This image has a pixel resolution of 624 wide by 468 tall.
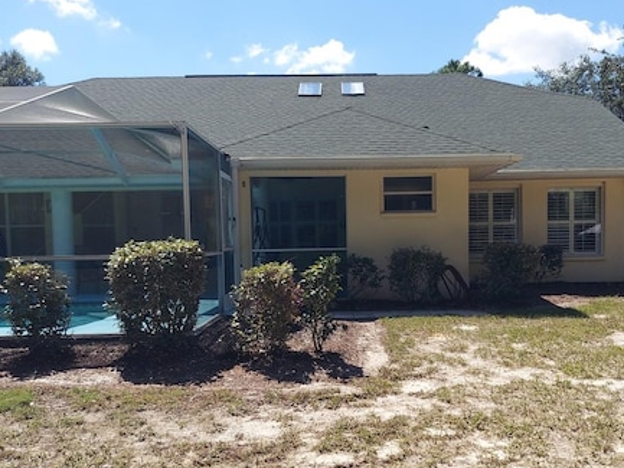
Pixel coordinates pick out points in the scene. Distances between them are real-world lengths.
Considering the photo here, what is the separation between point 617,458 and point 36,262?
6868mm

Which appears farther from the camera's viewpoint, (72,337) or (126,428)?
(72,337)

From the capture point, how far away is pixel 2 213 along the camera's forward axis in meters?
12.6

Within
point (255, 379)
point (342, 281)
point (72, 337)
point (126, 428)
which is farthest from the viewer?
point (342, 281)

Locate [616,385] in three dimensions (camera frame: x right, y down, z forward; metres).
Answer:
(2.90, 1.44, 5.68)

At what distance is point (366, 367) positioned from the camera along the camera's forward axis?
6.56 m

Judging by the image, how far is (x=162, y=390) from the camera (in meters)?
5.87

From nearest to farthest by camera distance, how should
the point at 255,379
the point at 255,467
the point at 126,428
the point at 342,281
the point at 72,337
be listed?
1. the point at 255,467
2. the point at 126,428
3. the point at 255,379
4. the point at 72,337
5. the point at 342,281

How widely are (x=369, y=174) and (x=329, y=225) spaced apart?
1.20 meters

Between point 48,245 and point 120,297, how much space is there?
6.38 meters

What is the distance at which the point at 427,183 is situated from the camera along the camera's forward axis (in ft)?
38.1

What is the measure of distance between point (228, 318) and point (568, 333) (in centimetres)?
505

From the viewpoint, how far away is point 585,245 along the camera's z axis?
13668mm

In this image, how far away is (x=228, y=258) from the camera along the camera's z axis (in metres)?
10.6

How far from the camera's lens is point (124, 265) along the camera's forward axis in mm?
6977

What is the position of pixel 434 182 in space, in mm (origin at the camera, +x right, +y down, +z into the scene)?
(2293, -965, 11541)

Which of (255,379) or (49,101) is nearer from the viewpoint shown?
(255,379)

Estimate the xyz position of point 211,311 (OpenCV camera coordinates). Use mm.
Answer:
(-1495, 1165, 9308)

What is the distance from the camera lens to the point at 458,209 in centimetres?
1148

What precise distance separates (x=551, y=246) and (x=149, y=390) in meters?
9.97

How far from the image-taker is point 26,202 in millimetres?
12536

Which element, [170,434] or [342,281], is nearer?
[170,434]

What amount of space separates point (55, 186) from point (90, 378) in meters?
6.69
